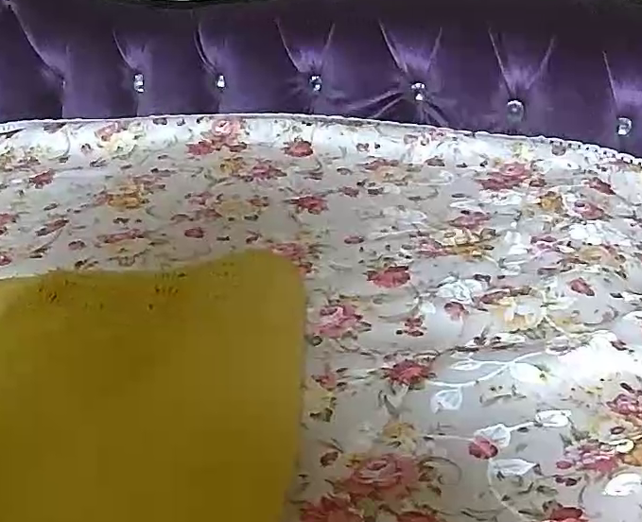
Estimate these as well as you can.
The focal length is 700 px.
Operator: Which is farther away in this picture, the spot at pixel (186, 355) or the spot at pixel (468, 298)?
Robot: the spot at pixel (468, 298)
Operator: Next: the spot at pixel (255, 239) or the spot at pixel (626, 421), which is closer to the camera?
Robot: the spot at pixel (626, 421)
Operator: depth of the spot at pixel (389, 136)
Robot: 59.0 cm
